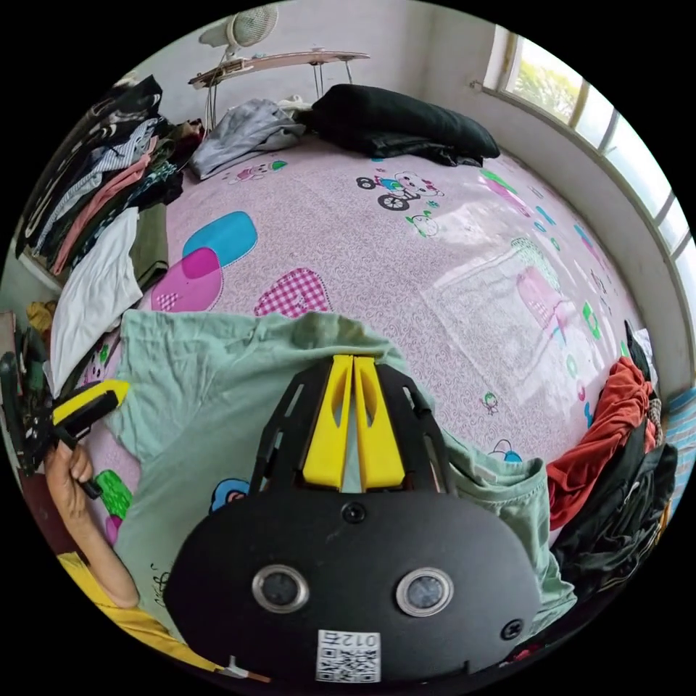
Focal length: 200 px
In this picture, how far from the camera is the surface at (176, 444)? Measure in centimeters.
About 20 centimeters
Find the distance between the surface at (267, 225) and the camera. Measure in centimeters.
About 33 centimeters
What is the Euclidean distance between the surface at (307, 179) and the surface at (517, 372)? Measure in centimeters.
About 61 centimeters
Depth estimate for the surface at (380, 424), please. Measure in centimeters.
About 8 centimeters
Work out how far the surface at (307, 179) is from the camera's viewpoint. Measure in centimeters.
About 39 centimeters
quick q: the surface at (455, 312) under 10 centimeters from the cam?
No
